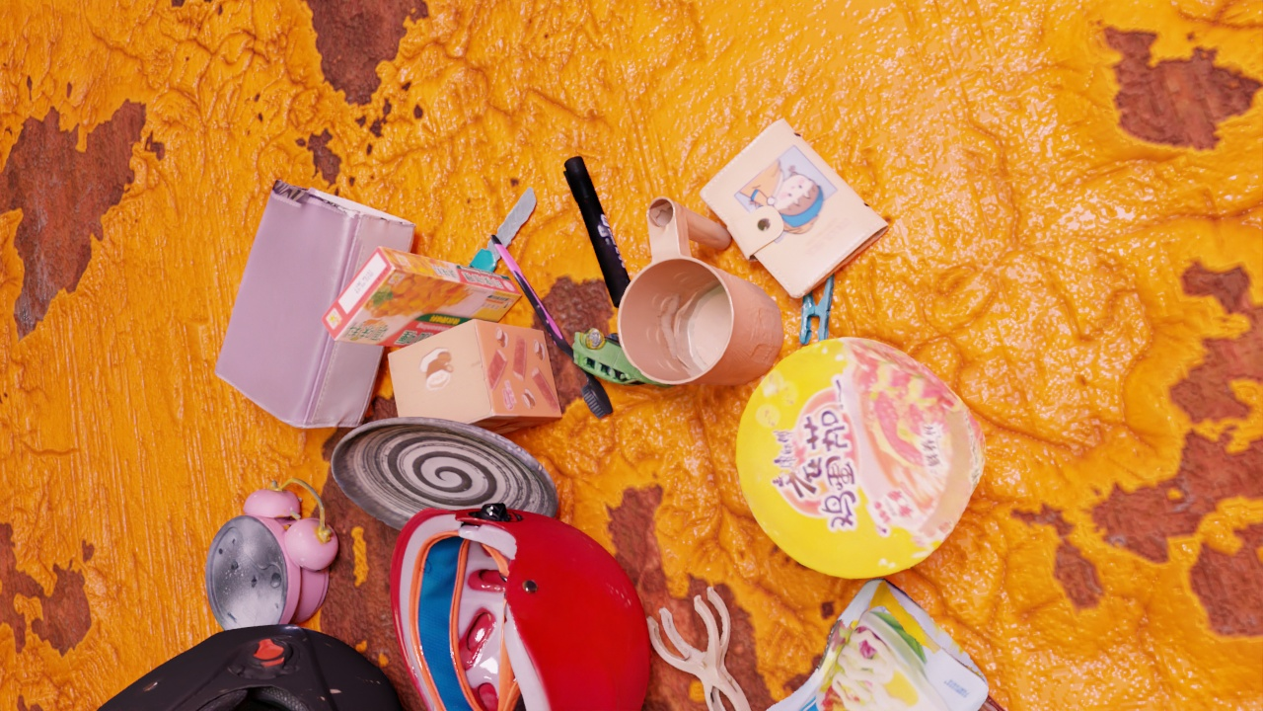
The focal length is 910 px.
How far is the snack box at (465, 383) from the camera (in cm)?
73.0
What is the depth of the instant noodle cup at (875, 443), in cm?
56.5
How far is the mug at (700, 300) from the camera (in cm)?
63.1
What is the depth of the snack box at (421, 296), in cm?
72.0
